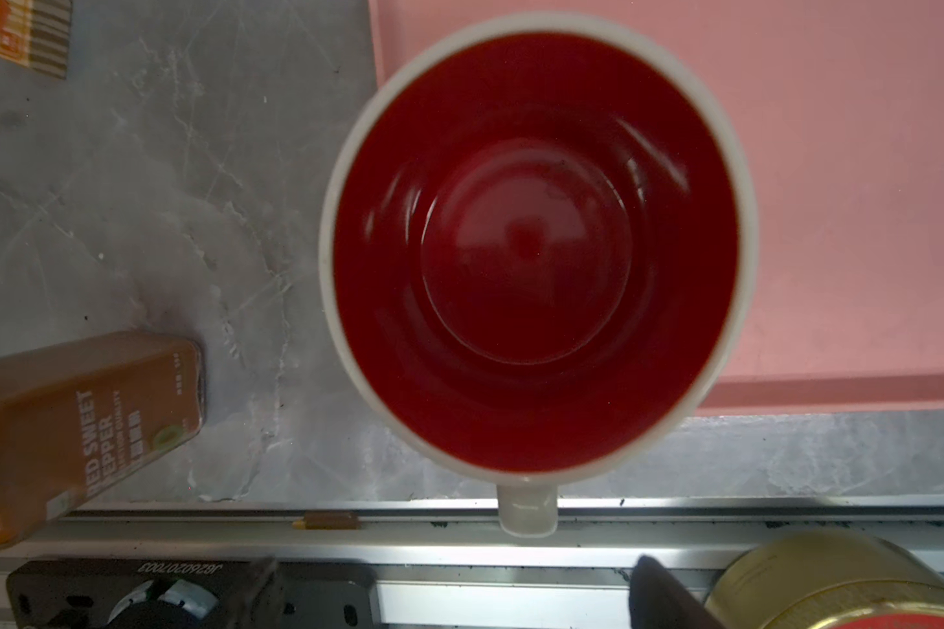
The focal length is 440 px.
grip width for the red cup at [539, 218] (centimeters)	8
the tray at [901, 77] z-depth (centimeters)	14
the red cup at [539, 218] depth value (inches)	6
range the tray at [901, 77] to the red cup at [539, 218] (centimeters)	12
